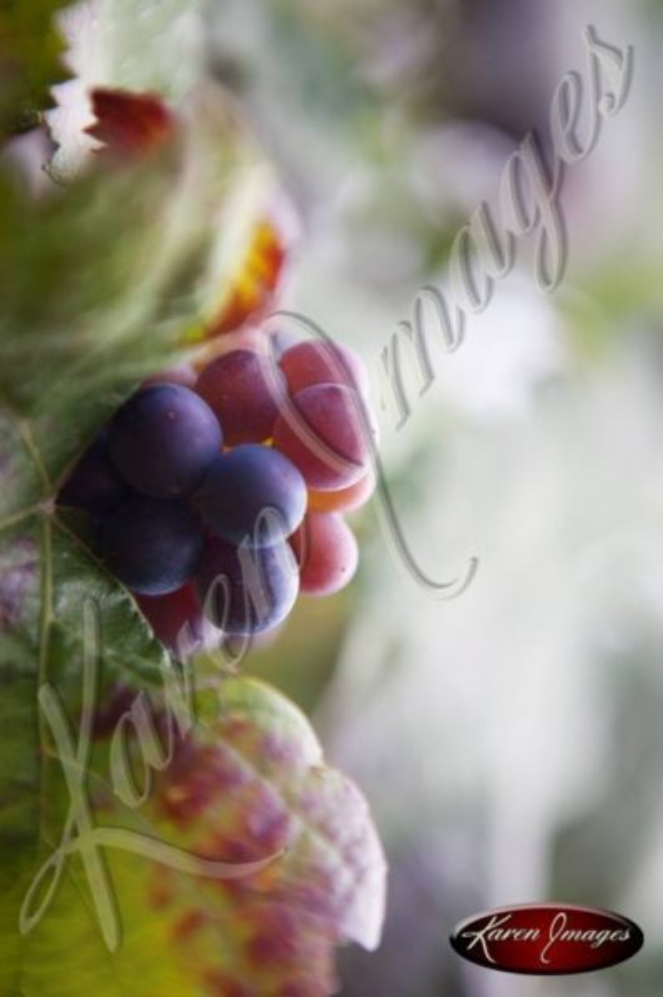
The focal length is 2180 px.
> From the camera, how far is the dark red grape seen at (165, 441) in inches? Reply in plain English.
The z-distance from the camera to the dark red grape seen at (165, 441) is 10.4 in.
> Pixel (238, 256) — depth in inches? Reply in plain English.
Looking through the camera, pixel (238, 256) is about 10.7 in away.
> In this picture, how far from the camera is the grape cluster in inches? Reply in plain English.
The z-distance from the camera to the grape cluster is 10.3 in.
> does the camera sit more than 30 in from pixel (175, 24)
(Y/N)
N.
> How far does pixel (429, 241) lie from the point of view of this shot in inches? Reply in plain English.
From where the picture was taken, pixel (429, 241) is about 11.9 in away.
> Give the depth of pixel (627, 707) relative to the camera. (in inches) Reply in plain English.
The camera is separated from pixel (627, 707) by 12.2 in.
